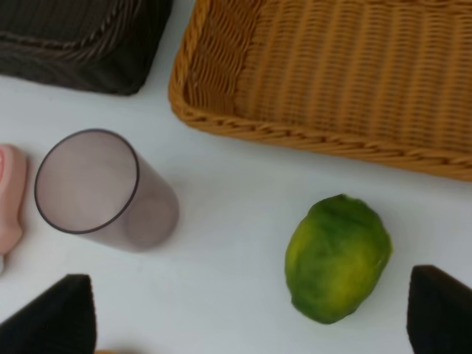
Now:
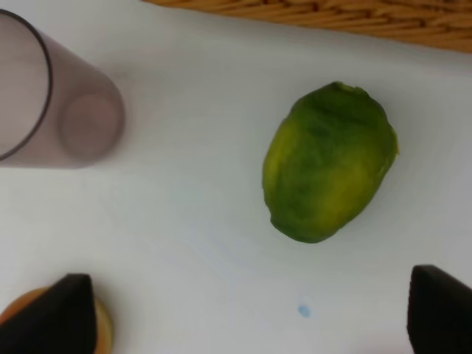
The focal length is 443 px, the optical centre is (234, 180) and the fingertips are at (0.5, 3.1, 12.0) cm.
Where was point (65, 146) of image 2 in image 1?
[128, 234]
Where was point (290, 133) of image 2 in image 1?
[306, 228]
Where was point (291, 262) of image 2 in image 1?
[308, 341]
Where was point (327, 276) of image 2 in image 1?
out of view
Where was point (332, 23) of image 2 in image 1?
[336, 150]
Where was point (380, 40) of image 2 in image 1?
[371, 164]
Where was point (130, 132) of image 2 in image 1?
[180, 227]
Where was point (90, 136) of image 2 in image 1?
[152, 226]
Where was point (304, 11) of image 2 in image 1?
[315, 142]
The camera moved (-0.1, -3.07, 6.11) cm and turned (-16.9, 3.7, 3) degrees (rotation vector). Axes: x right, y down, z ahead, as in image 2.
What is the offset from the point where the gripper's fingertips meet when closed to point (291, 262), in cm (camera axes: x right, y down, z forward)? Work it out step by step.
Same point in image 1: (308, 341)
Lens distortion: small
Without the rotation = (308, 341) rotated by (16.9, -3.7, -3) degrees = (280, 200)
Parallax in y = 200 - 262 = -62 px
Pixels from centre = 200 - 180 = 20 px
Depth = (focal length × move down - pixels from centre × move ahead) / parallax = (443 × (-3.07) - 20 × 6.11) / (-62) = (-1360.01 - 122.2) / (-62) = -1482.21 / (-62) = 23.9 cm
Right of the camera = (x - centre x) × depth / focal length = (291 - 234) × 23.9 / 443 = 3.1 cm
Down from the camera = (y - centre y) × depth / focal length = (262 - 180) × 23.9 / 443 = 4.4 cm
Offset = (right, down, depth) - fingertips = (3.1, 4.4, 23.9) - (0.5, 3.1, 12.0) = (2.6, 1.3, 11.9) cm
Is that point where the fingertips would close? no
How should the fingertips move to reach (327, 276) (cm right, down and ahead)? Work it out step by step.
Same point in image 1: out of view, so can't triangulate
Estimated depth ≈ 23.7 cm
Right of the camera = (x - centre x) × depth / focal length = (327 - 234) × 23.7 / 443 = 5.0 cm
Down from the camera = (y - centre y) × depth / focal length = (276 - 180) × 23.7 / 443 = 5.1 cm
Offset = (right, down, depth) - fingertips = (5.0, 5.1, 23.7) - (0.5, 3.1, 12.0) = (4.5, 2.0, 11.7) cm
Is that point where the fingertips would close? no
